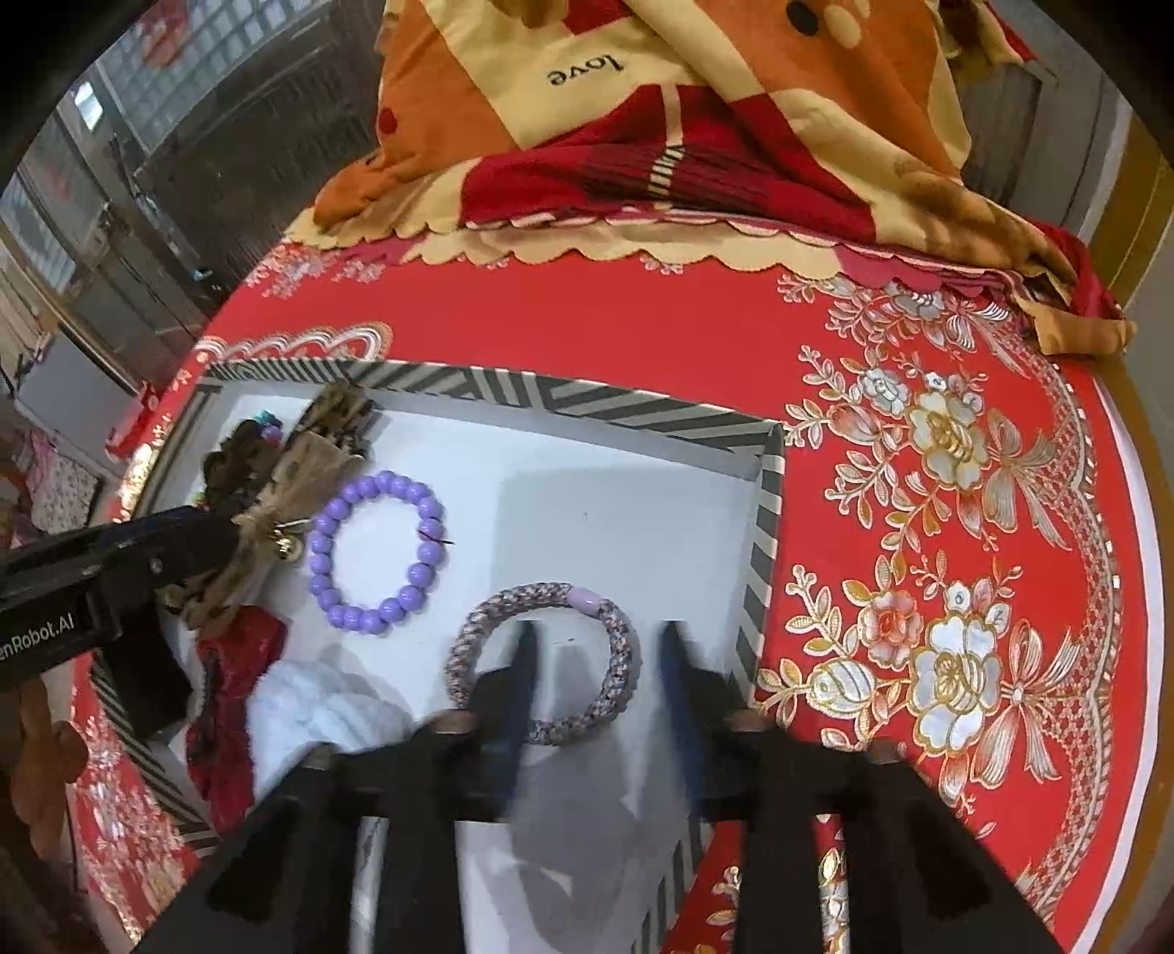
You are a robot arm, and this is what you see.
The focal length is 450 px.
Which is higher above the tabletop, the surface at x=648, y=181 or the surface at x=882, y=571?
surface at x=648, y=181
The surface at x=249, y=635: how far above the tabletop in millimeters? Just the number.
16
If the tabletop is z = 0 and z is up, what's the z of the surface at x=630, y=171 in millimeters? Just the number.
27
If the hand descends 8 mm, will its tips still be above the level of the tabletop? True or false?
True.
